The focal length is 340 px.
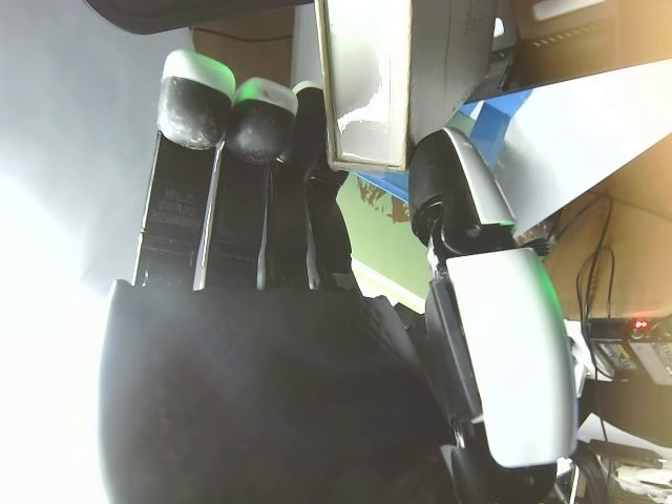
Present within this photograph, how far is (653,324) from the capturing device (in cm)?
54.0

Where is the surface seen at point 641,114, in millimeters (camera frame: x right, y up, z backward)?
(302, 155, -310)

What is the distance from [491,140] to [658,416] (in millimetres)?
736

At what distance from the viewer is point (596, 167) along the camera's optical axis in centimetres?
36.2

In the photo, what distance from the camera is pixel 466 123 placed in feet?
1.19

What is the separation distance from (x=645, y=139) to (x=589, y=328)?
45.0 cm

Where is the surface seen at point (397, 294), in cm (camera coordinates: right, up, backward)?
(5.9, -2.3, -33.0)

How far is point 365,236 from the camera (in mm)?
299

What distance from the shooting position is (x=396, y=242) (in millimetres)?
302

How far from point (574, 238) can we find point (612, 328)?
245 mm

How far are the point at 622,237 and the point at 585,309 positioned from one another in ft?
0.52

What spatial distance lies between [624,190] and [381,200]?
27.40 inches

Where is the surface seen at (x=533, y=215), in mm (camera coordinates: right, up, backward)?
(275, 77, -460)

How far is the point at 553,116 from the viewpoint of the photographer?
340 mm

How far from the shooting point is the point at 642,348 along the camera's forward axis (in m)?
0.57

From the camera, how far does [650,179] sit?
65.5 cm

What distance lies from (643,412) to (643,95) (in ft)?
2.30

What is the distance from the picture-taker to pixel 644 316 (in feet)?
1.80
